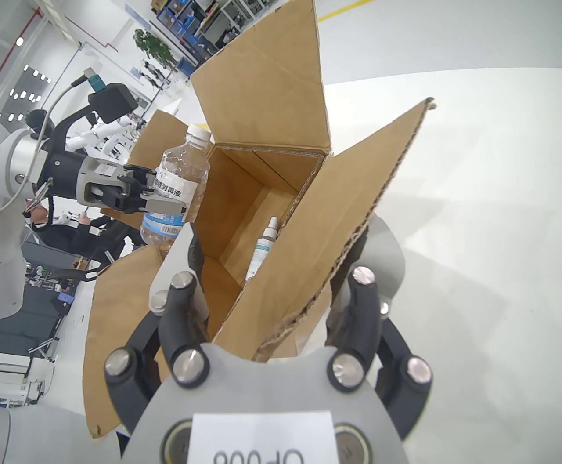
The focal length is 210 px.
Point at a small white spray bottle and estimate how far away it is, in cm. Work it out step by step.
Position in the image: (264, 244)
Edge pixels: (245, 279), (277, 218)
Apparent span = √((277 − 245)² + (279 − 218)²) = 69 px
Physical span ≈ 12.6 cm
Depth = focal length × physical span ÷ apparent span = 210 × 12.6 ÷ 69 = 38.3 cm
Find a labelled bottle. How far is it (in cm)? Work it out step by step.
Position in the image: (182, 173)
Edge pixels: (161, 250), (195, 126)
Apparent span = √((195 − 161)² + (250 − 126)²) = 129 px
Physical span ≈ 17.6 cm
Depth = focal length × physical span ÷ apparent span = 210 × 17.6 ÷ 129 = 28.7 cm
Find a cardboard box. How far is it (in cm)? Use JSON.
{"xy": [260, 92], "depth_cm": 22.2}
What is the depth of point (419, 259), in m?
0.250
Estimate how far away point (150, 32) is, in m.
4.424
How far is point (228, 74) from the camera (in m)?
0.255
